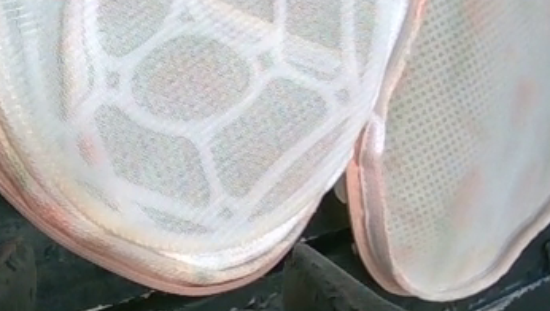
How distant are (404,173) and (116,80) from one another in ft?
0.439

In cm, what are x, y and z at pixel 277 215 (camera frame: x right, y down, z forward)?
(0.0, 1.9, 22.4)

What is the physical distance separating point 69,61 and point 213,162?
58 millimetres

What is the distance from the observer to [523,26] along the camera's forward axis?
316 millimetres

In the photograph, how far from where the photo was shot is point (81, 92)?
7.25 inches

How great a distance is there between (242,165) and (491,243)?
168mm

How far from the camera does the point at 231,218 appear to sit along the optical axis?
0.213 metres

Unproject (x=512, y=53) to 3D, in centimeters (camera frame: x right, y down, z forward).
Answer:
(9.9, -4.3, 31.2)

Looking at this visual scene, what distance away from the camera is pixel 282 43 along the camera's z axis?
231 millimetres

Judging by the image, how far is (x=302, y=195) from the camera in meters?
0.229

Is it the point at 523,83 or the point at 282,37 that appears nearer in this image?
the point at 282,37

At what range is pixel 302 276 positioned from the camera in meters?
0.130

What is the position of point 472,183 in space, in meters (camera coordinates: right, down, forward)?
(0.082, 0.012, 0.308)

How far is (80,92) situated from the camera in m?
0.183

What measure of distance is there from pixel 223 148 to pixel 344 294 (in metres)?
0.112

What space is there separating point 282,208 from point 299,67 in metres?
0.048

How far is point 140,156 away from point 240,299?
0.299 ft

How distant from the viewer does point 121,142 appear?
0.195 meters

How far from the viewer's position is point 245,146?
0.732 ft
